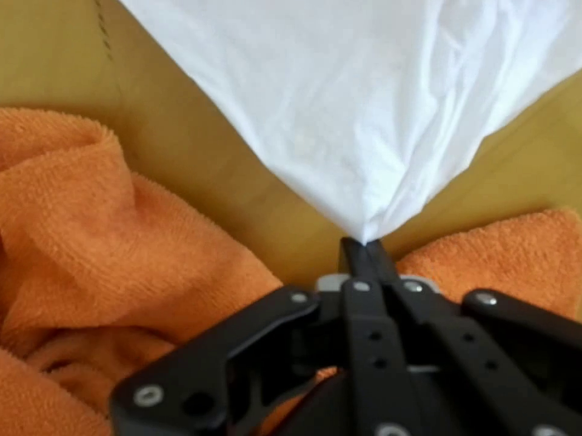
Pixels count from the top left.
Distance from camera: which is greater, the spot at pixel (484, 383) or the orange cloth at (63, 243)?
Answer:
Checking the spot at pixel (484, 383) against the orange cloth at (63, 243), the farther from the camera turns out to be the orange cloth at (63, 243).
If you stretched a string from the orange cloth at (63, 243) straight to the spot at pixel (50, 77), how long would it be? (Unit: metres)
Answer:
From the orange cloth at (63, 243) to the spot at pixel (50, 77) it is 0.070 m.
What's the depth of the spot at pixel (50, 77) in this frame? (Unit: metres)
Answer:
The depth of the spot at pixel (50, 77) is 0.171 m.
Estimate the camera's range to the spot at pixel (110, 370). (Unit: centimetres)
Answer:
The spot at pixel (110, 370) has a depth from the camera of 18.0 cm.
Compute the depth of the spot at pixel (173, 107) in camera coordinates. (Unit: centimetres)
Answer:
The spot at pixel (173, 107) sits 18.4 cm from the camera.
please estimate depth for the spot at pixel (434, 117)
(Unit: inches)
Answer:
Along the camera's viewing axis, the spot at pixel (434, 117) is 6.6 in out.
